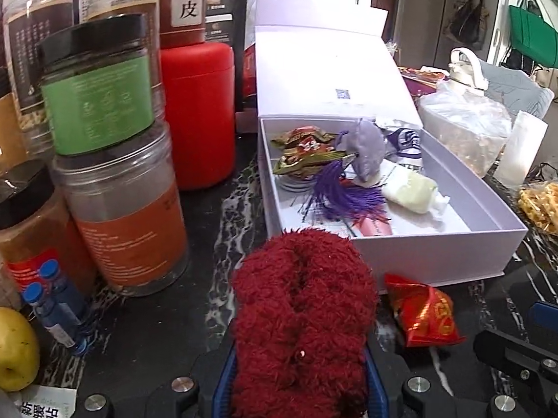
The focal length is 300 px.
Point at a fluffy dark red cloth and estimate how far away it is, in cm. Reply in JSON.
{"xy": [304, 292], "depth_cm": 10.8}
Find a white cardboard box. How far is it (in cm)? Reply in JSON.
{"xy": [326, 70], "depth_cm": 36.8}
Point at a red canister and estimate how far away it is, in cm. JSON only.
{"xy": [196, 72], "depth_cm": 22.4}
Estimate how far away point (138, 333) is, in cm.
18.3
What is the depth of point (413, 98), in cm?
49.4
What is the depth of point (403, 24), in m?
2.67
